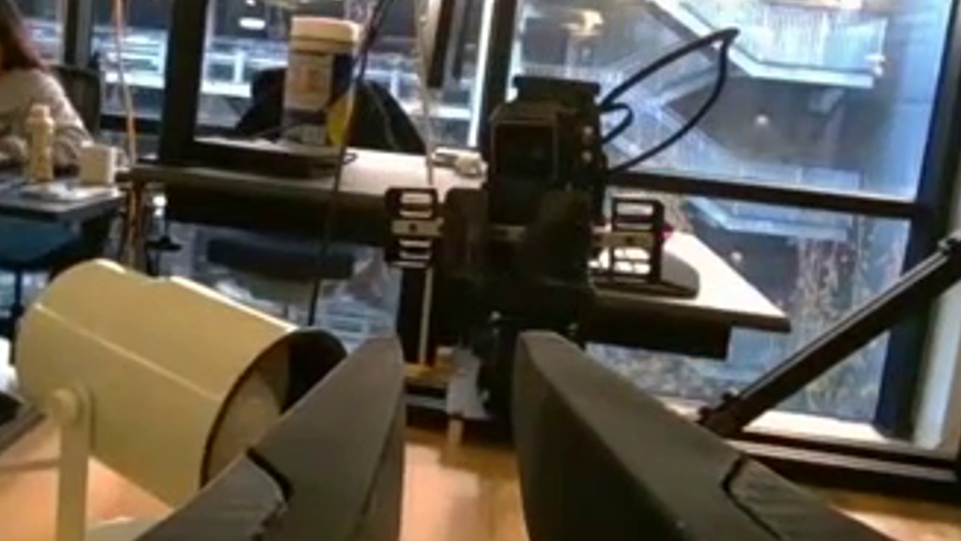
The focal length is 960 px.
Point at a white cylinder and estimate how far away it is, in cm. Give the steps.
Position in the image: (189, 366)
Edges: (91, 440), (219, 294)
Size in the image = √((219 − 91)² + (440 − 294)²) = 194 px
True size ≈ 9.4 cm
Distance from the camera = focal length × true size ÷ size in the image = 960 × 9.4 ÷ 194 = 46.5 cm
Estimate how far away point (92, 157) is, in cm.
232.8
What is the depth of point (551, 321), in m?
0.726
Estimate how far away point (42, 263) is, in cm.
282.8
